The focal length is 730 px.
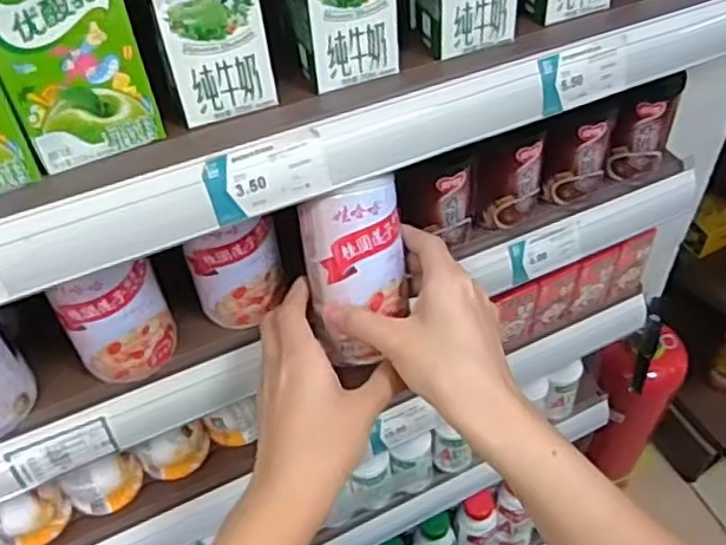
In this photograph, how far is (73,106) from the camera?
388 mm

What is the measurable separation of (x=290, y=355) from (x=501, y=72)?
220 mm

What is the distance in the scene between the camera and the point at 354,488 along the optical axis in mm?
836

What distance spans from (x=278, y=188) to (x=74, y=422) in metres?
0.23

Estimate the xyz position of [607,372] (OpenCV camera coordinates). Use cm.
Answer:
(36.7, 14.9, 107.4)

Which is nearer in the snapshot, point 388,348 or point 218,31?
point 218,31

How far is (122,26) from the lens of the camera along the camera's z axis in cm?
37.3

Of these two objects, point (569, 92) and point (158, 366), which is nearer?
point (569, 92)

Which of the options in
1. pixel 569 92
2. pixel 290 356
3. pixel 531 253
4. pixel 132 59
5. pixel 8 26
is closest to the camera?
pixel 8 26

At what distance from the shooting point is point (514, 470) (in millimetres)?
410

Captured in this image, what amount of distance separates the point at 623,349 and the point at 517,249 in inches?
20.05

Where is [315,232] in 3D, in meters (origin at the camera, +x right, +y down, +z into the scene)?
(-0.029, -0.025, 0.467)

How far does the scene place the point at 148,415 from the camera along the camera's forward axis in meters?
0.53

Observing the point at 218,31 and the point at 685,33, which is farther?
the point at 685,33

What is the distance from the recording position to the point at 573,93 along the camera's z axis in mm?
479

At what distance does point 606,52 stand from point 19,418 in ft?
1.52

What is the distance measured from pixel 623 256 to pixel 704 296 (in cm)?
47.3

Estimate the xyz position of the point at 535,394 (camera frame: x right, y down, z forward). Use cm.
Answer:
(20.5, 14.4, 85.3)

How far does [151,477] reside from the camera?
653 millimetres

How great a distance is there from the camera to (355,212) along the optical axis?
1.496 ft

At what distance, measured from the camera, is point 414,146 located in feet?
1.51

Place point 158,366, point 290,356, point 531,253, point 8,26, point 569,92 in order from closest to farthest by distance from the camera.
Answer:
point 8,26 → point 290,356 → point 569,92 → point 158,366 → point 531,253

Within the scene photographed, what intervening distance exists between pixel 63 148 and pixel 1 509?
0.33 meters
